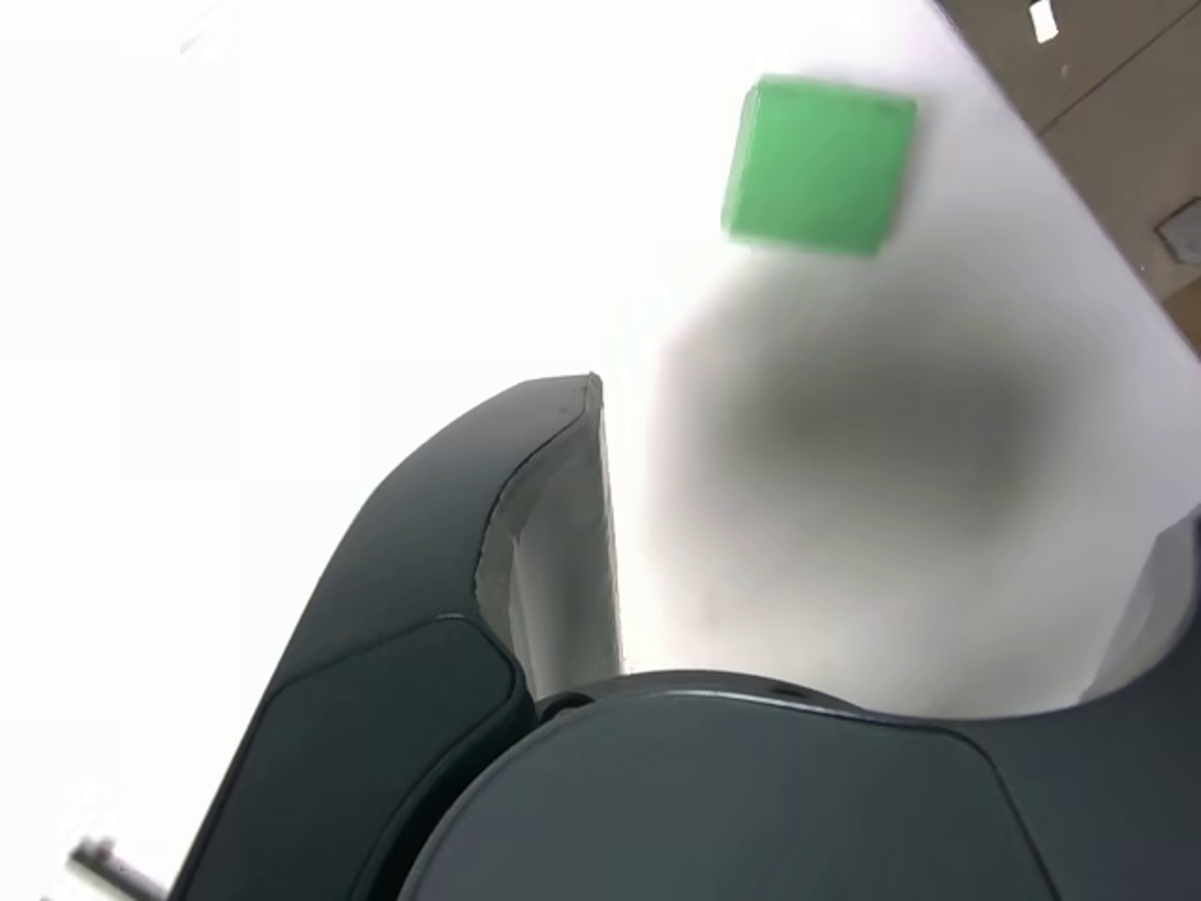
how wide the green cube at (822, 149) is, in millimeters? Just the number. 45
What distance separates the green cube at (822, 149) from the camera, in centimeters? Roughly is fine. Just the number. 19
